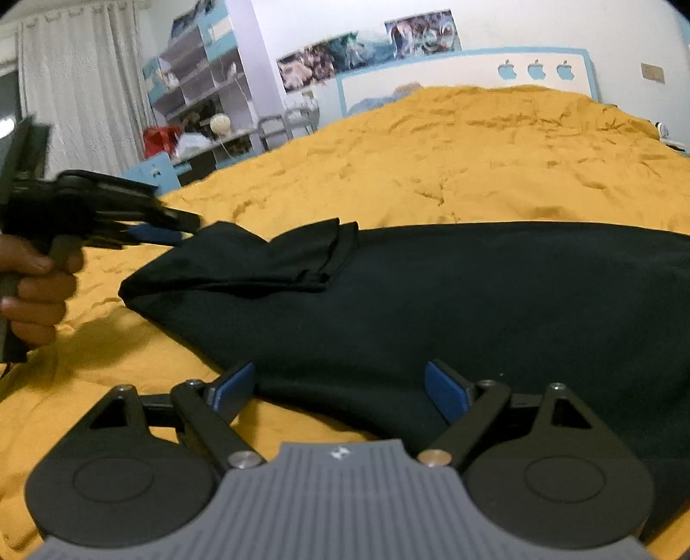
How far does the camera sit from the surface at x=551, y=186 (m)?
0.312m
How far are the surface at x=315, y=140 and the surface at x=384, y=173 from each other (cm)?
63.2cm
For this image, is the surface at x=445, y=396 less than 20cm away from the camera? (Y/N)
Y
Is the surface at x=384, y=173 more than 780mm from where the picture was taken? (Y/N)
N
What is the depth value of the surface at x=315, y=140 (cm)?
107.0cm
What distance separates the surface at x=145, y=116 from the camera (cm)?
215.8cm
